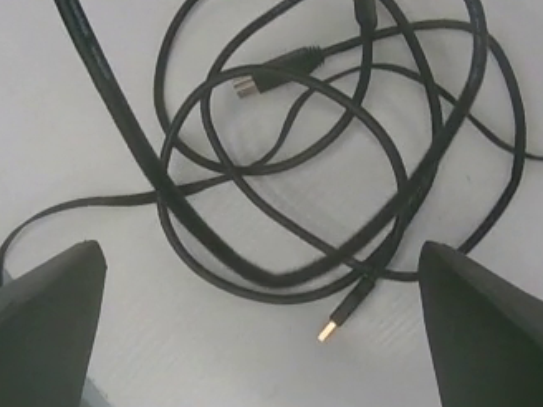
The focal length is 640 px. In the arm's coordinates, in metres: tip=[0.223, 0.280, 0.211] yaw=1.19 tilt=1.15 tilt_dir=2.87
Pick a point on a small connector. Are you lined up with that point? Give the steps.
Small connector: pixel (302, 62)
Spot straight below the gripper: (352, 309)
Offset right in the image ≈ -0.023 m
Offset up in the image ≈ 0.140 m
Image right, in the arm's axes = (cos(yaw), sin(yaw)) = (cos(1.19), sin(1.19)) = (0.372, 0.928)
Image up, in the arm's axes = (-sin(yaw), cos(yaw)) = (-0.928, 0.372)
Move = offset right × image right + offset up × image up = -0.023 × (0.372, 0.928) + 0.140 × (-0.928, 0.372) = (-0.138, 0.031) m
New position = tip + move = (0.223, 0.280) + (-0.138, 0.031) = (0.085, 0.311) m
Distance to move = √((-0.138)² + 0.031²) = 0.141 m
Lined up (within 0.02 m)? 0.141 ≥ 0.02, so no
